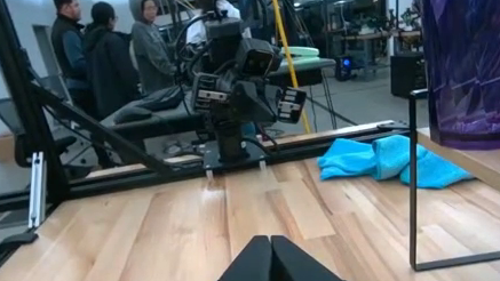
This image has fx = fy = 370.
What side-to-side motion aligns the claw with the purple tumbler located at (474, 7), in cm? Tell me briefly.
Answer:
13.4 centimeters right, roughly.
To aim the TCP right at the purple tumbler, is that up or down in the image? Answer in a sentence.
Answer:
The answer is up.
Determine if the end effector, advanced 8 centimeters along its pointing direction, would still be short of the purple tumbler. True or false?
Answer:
true
